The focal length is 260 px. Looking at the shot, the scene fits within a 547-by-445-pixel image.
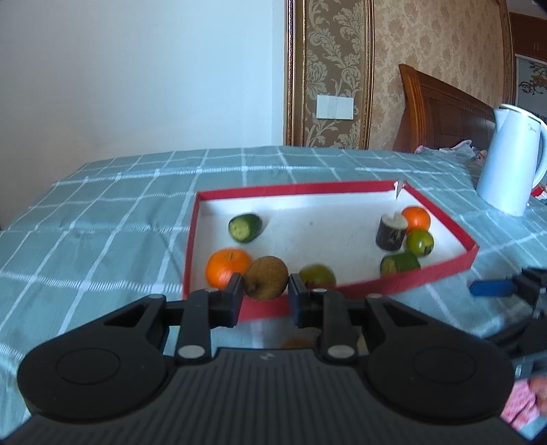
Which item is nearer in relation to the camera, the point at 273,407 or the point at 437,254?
the point at 273,407

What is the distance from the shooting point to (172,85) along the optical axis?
0.712 metres

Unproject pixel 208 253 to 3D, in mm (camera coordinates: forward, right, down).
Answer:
(264, -62, 39)

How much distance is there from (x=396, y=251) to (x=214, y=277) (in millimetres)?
207

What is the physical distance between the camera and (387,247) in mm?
269

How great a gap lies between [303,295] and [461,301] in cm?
21.0

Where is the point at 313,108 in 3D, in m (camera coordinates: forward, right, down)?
(0.843, 0.168, -0.384)

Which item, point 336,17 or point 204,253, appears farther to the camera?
point 336,17

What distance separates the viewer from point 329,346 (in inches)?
2.49

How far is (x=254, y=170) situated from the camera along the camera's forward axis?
495 mm

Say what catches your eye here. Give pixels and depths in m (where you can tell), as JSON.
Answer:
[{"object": "red tray", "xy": [441, 267], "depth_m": 0.204}, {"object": "orange", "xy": [227, 268]}, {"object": "small brown fruit", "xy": [266, 278], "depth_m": 0.146}]

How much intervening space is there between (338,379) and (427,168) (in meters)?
0.678

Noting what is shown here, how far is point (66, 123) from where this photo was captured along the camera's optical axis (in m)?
0.614

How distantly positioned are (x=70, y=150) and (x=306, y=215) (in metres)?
0.826

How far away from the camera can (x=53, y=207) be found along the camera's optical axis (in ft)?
1.166

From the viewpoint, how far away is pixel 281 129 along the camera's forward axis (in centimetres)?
86.7

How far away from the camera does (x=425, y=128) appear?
995 mm

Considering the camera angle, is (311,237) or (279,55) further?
(279,55)
